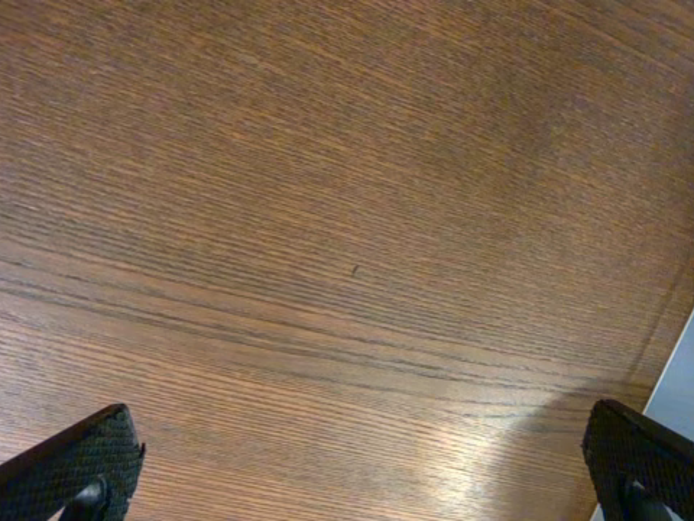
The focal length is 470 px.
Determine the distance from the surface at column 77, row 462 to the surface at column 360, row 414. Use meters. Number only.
0.144

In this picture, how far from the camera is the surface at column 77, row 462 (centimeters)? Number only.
7.8

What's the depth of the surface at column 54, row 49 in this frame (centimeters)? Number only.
16.3

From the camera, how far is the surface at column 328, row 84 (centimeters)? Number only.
17.5

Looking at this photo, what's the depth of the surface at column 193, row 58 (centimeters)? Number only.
16.8

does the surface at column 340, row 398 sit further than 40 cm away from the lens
No.

